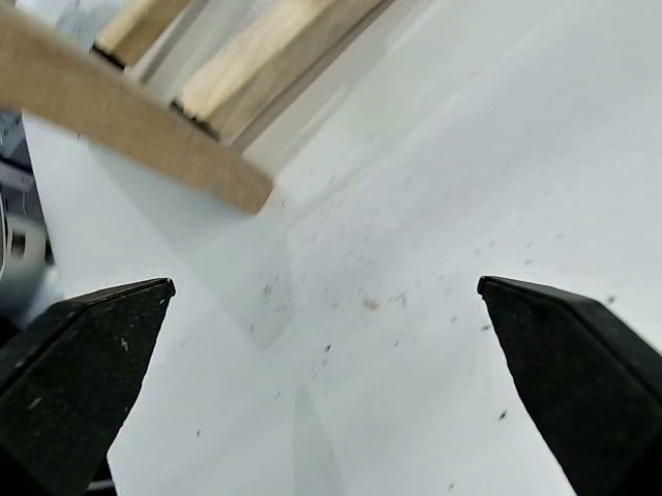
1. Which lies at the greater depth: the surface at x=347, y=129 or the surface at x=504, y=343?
surface at x=347, y=129
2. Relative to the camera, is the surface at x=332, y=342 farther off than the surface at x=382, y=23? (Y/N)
N
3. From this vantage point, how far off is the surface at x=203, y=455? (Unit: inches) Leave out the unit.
7
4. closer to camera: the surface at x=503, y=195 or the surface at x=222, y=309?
surface at x=503, y=195
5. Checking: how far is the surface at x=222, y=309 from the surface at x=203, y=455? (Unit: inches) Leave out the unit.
3
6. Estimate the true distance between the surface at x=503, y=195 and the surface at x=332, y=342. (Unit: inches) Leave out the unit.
4
